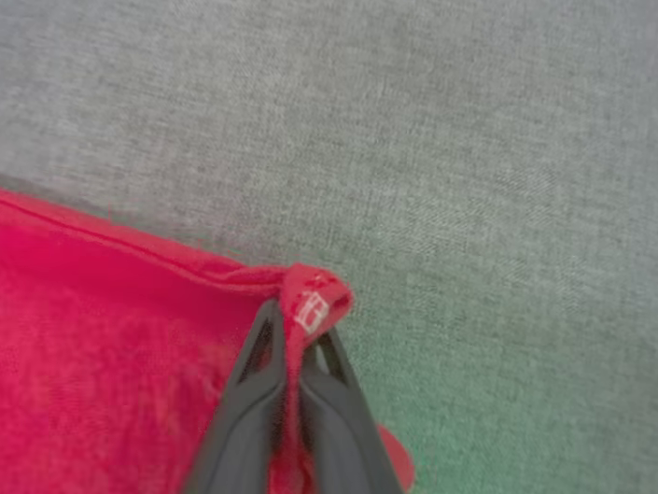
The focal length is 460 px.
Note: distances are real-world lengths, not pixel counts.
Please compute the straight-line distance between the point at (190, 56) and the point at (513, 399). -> 13.5 centimeters
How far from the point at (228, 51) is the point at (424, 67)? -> 6.2 centimeters
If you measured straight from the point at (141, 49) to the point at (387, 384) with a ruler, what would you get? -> 12.1 centimeters
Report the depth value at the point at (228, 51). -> 13.7 centimeters
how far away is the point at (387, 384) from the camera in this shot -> 12.4 centimeters
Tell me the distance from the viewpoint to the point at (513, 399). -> 12.9 centimeters
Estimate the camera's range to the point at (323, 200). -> 13.1 centimeters
